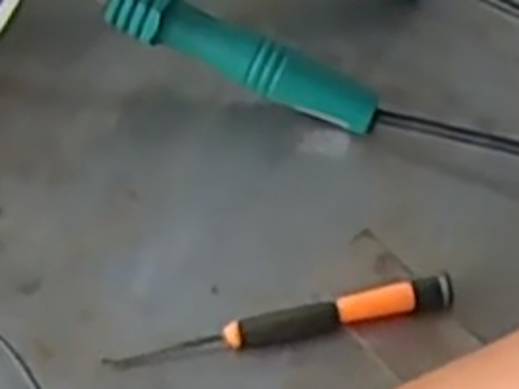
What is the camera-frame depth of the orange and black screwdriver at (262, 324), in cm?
54.2
